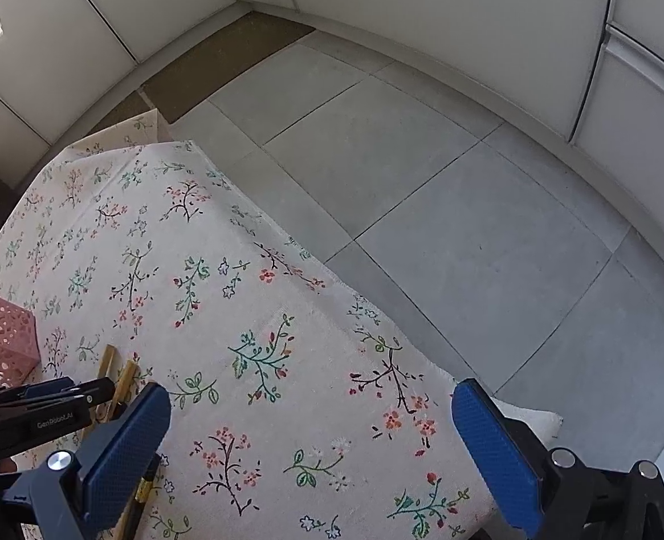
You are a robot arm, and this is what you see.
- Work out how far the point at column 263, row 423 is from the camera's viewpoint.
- Approximately 18.9 centimeters
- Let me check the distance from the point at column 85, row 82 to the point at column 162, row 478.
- Approximately 117.2 centimeters
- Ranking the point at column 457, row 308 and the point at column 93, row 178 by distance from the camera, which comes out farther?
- The point at column 457, row 308
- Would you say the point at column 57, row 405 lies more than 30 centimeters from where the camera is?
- No
